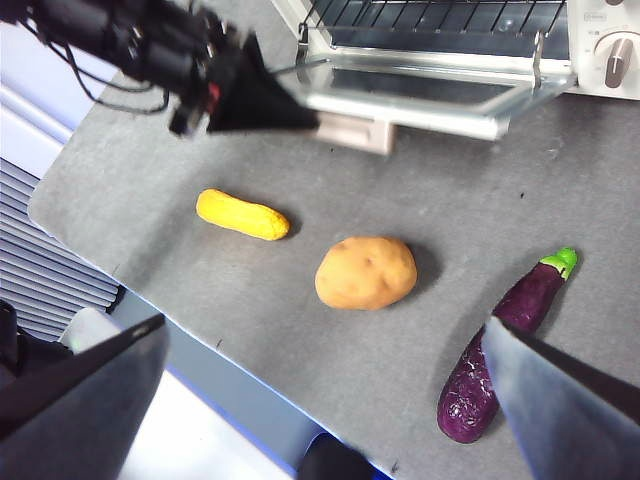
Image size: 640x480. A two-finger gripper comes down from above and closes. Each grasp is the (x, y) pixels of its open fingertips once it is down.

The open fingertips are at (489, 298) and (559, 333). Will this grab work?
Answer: Yes

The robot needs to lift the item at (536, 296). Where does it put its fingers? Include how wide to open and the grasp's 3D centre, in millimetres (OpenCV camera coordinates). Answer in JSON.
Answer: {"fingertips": [[511, 273], [573, 304]], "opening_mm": 48, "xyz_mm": [163, 38, 347]}

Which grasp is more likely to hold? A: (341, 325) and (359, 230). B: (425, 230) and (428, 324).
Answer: A

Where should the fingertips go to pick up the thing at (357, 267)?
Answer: [[362, 322], [372, 233]]

